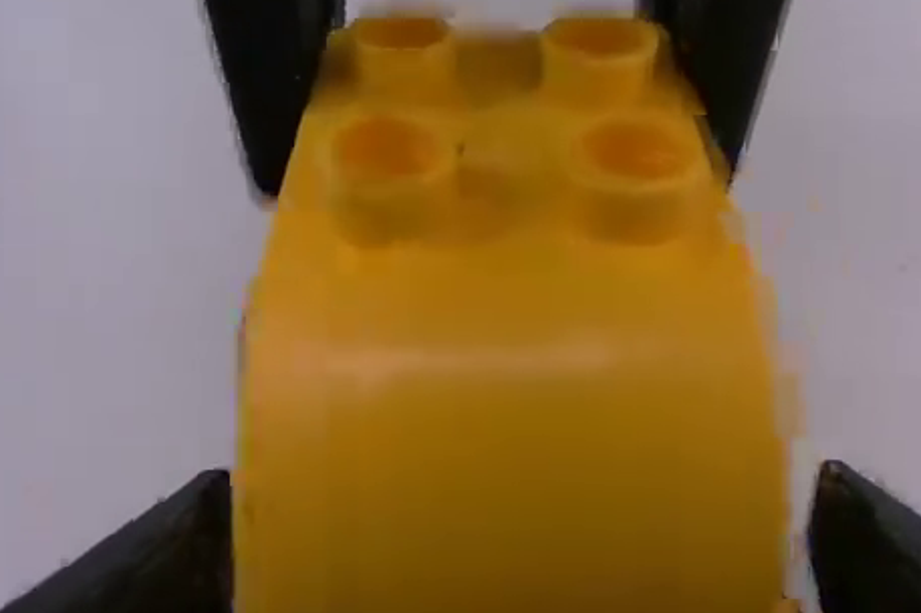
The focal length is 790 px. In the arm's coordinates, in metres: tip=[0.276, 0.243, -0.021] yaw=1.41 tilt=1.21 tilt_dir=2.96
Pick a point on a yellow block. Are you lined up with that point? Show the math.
Yellow block: pixel (512, 452)
Going straight down, the gripper lands at: (528, 511)
Error right in the picture ≈ -0.003 m
Error up in the picture ≈ -0.017 m, after correcting for the viewing angle (in raw pixels, the point is above the landing spot)
Picture right, in the arm's axes = (cos(yaw), sin(yaw)) = (cos(1.41), sin(1.41)) = (0.160, 0.987)
Picture up, in the arm's axes = (-sin(yaw), cos(yaw)) = (-0.987, 0.160)
Move = error right × picture right + error up × picture up = -0.003 × (0.160, 0.987) + (-0.017) × (-0.987, 0.160) = (0.016, -0.006) m
New position = tip + move = (0.276, 0.243) + (0.016, -0.006) = (0.292, 0.237) m
Distance to move = √(0.016² + (-0.006)²) = 0.017 m
Lined up (within 0.02 m)? 0.017 < 0.02, so yes
